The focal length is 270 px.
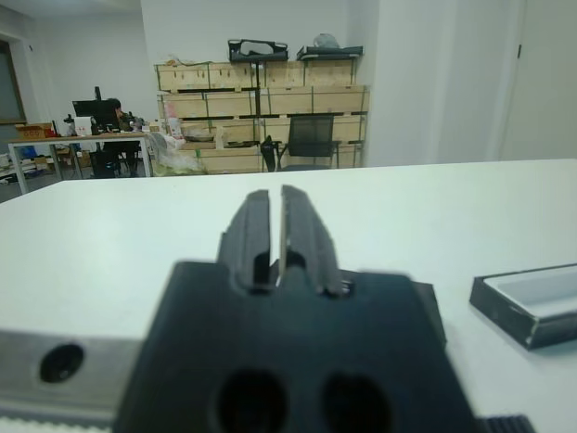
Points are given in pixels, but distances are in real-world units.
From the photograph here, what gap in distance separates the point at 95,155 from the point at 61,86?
186.6cm

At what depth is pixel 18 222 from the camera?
0.390 m

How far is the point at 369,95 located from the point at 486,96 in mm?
1058

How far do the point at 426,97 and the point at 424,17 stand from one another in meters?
0.687

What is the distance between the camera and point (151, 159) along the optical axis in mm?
2816

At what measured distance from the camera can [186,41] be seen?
3.185 meters

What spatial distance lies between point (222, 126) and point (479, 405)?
3.111 meters

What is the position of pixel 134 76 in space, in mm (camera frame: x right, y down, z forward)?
(-2120, -1937, 3677)

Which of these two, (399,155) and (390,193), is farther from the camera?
(399,155)

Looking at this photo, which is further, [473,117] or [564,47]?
[473,117]

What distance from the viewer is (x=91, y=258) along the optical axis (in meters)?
0.286

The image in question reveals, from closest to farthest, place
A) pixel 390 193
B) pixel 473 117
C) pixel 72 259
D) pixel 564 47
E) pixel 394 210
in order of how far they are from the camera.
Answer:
1. pixel 72 259
2. pixel 394 210
3. pixel 390 193
4. pixel 564 47
5. pixel 473 117

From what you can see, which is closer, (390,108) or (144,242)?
(144,242)

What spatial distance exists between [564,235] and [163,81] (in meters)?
3.426

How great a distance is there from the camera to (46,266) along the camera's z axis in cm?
26.9

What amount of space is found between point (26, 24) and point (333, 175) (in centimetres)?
542.4

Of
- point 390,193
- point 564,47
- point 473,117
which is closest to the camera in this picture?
point 390,193

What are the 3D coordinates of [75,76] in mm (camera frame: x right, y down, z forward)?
(-2978, -1963, 3655)

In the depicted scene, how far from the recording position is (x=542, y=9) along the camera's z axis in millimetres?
2110

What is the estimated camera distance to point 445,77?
2.602 m

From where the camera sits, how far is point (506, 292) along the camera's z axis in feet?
0.613

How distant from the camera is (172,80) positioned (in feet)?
9.530

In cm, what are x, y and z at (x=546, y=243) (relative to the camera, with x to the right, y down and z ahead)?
(28.0, 2.9, 30.2)
